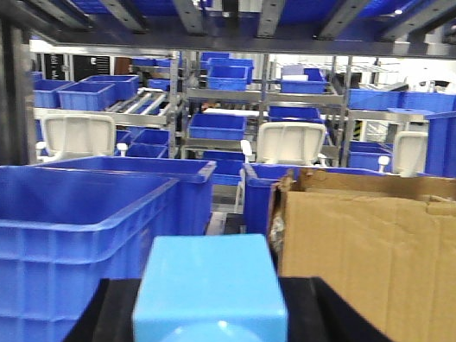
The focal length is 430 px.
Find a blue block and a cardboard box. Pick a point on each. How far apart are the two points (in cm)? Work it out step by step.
Blue block: at (211, 317), depth ≈ 8.2 cm
Cardboard box: at (395, 242), depth ≈ 38.0 cm
Offset in the image plane ≈ 16.6 cm
Depth offset = 38.0 - 8.2 = 29.8 cm
Total distance = √(offset in the image plane² + depth offset²) = √(16.6² + 29.8²) = 34.1 cm
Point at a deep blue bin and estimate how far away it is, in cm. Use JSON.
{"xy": [454, 144], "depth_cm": 97.3}
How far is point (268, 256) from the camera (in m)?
0.10
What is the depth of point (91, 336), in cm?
8.7
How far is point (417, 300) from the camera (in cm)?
38.2
